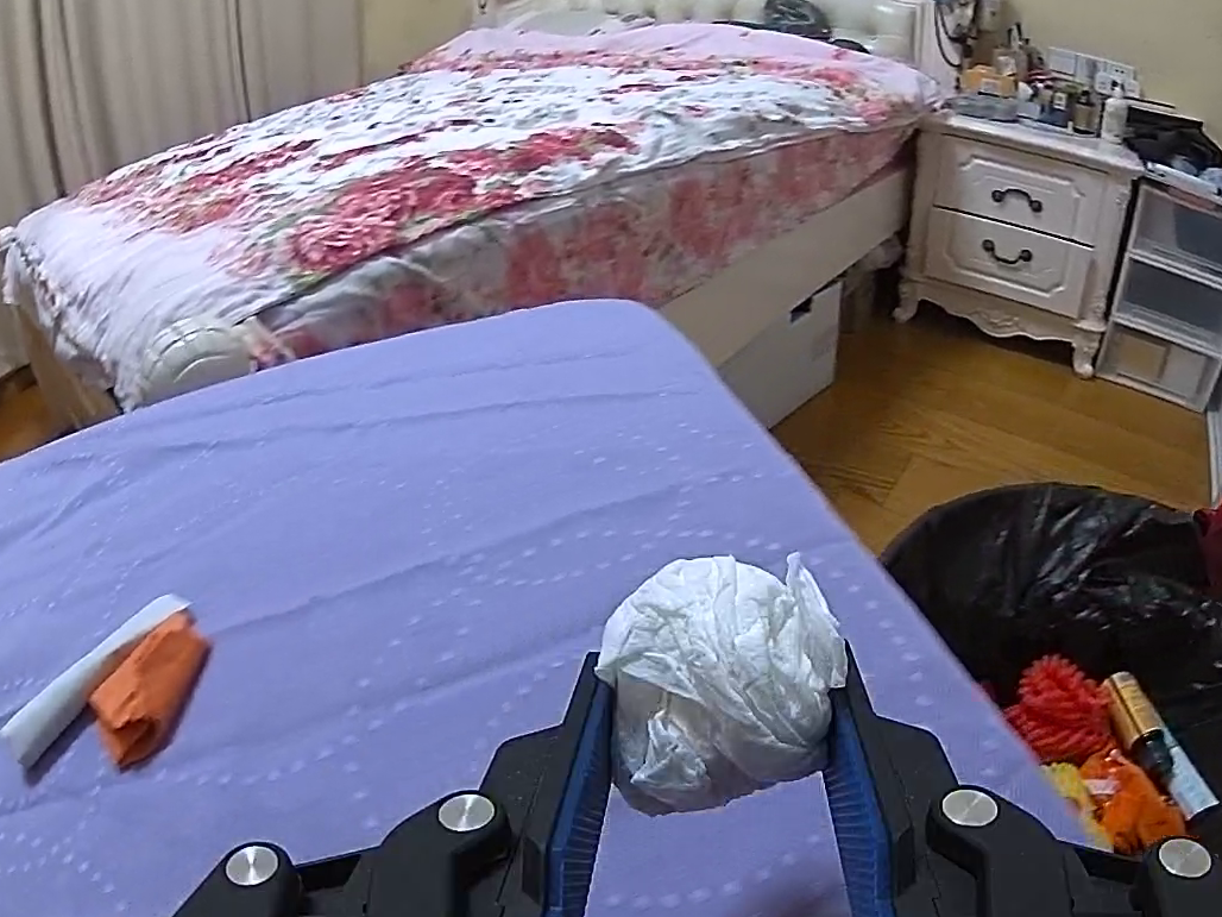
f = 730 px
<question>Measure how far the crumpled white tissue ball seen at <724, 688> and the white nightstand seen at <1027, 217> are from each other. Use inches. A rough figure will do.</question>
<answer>68 inches.</answer>
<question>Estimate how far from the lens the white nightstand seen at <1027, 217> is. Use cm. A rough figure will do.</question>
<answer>151 centimeters.</answer>
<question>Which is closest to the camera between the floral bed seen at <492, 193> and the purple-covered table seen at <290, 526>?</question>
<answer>The purple-covered table.</answer>
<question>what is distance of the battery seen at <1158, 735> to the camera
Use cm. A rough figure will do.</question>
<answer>34 centimeters.</answer>
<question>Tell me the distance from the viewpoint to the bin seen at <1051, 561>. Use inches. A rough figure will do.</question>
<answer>15 inches.</answer>
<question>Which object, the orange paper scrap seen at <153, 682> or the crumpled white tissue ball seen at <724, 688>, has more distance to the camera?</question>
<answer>The orange paper scrap.</answer>
